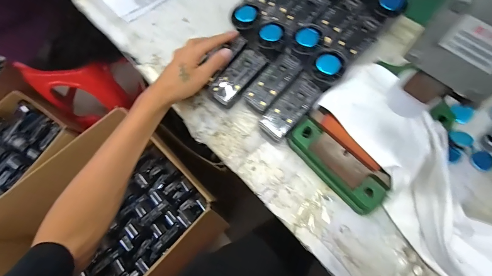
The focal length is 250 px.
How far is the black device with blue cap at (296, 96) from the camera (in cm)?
38.6
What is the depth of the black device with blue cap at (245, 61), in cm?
41.4
